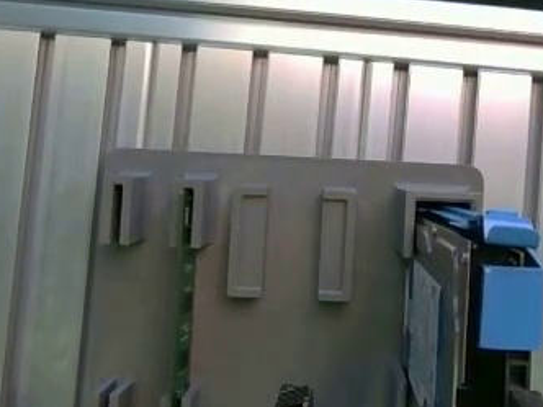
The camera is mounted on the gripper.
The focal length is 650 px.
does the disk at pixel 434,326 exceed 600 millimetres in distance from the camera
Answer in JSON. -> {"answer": false}
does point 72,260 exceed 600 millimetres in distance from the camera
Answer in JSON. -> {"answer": false}
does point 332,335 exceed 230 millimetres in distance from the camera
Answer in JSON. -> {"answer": true}
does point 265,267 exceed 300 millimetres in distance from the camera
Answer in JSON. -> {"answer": true}
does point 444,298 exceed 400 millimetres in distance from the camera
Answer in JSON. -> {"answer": false}
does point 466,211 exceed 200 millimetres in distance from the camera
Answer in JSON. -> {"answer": true}
